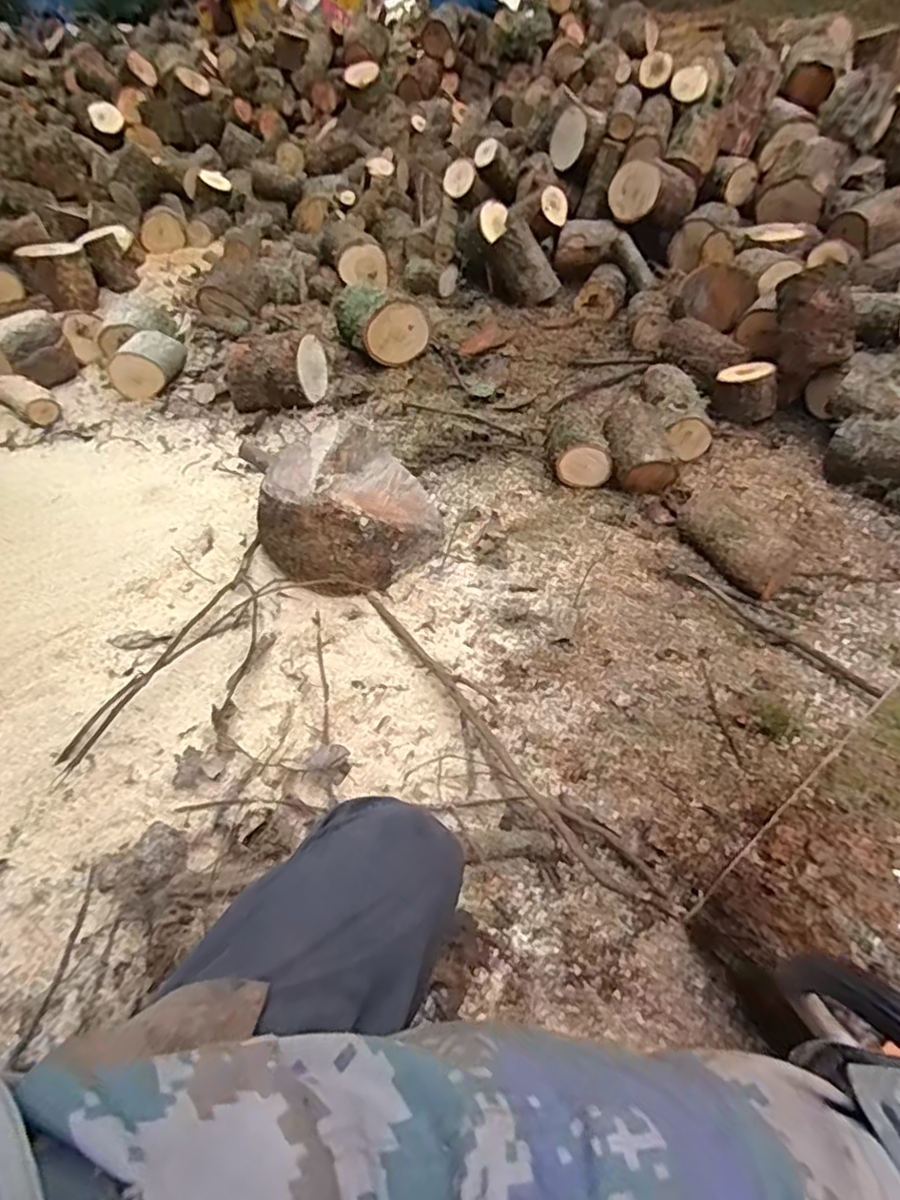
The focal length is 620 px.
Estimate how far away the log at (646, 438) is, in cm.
141.0
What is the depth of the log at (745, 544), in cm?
116.8
